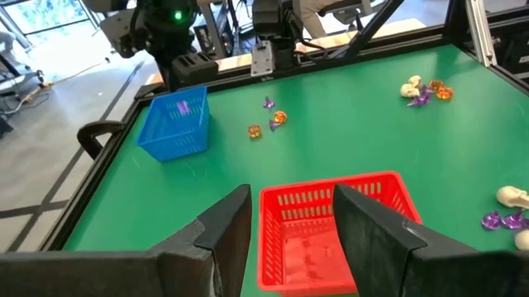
Relative to my gripper, is the small translucent orange pumpkin trinket at (x=254, y=129) on the left or the right?
left
Would the small translucent orange pumpkin trinket at (x=254, y=129) remain out ahead of the end effector after it moves 10 inches forward? Yes or no?
yes
